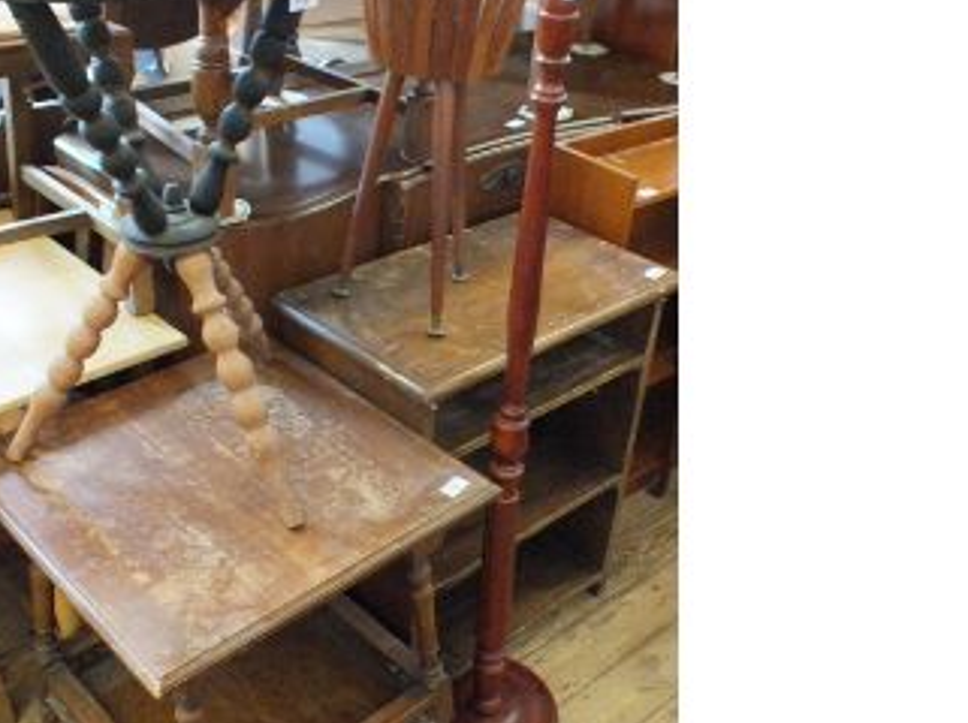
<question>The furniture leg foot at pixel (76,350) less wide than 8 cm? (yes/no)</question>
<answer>Yes</answer>
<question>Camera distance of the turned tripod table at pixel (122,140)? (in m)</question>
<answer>Its depth is about 1.900 m.</answer>
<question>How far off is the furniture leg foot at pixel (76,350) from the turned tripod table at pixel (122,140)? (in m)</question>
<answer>Roughly 0.351 m in a straight line.</answer>
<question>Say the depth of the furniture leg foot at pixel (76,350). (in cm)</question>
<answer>The camera is 209.3 cm from the furniture leg foot at pixel (76,350).</answer>
